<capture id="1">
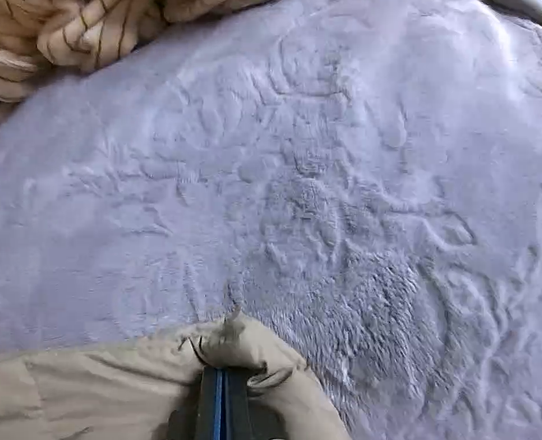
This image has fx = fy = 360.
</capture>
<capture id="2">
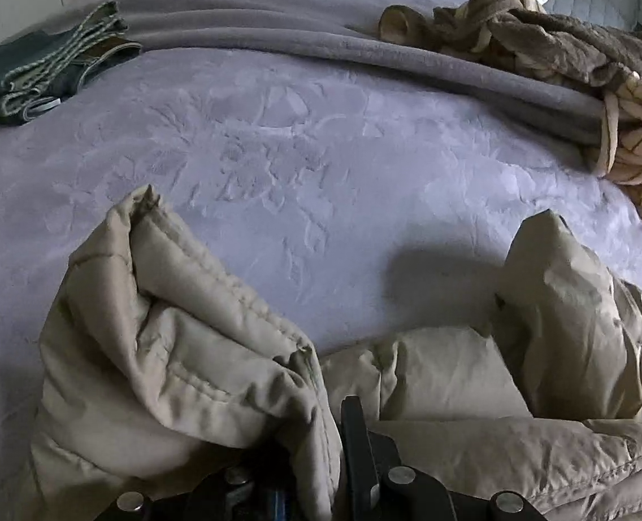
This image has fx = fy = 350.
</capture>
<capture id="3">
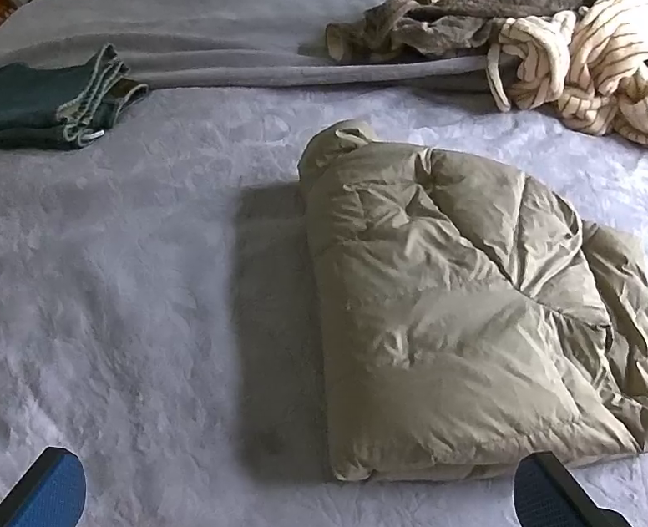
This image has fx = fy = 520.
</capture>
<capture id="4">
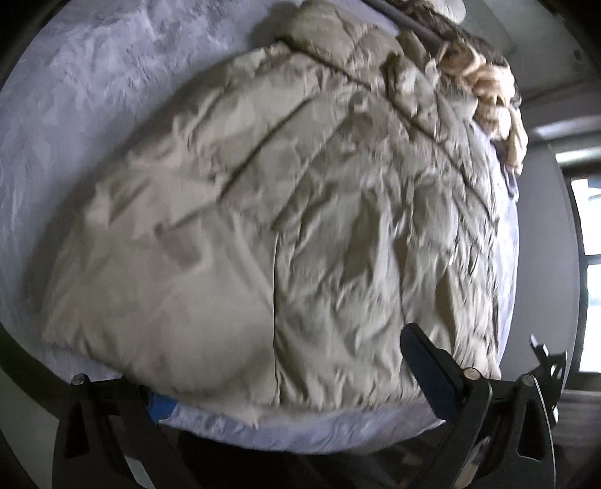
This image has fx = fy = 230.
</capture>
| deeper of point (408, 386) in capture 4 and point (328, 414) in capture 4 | Point (408, 386) in capture 4 |
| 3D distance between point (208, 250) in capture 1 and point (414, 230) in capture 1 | 7.7 centimetres |
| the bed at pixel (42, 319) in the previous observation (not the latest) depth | 47.5 centimetres |
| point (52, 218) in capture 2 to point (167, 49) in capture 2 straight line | 25.2 centimetres |
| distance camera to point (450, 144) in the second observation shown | 25.6 centimetres |
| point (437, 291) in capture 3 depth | 38.9 centimetres |
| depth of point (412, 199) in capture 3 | 46.0 centimetres |
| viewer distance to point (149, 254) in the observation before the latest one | 53.9 centimetres |
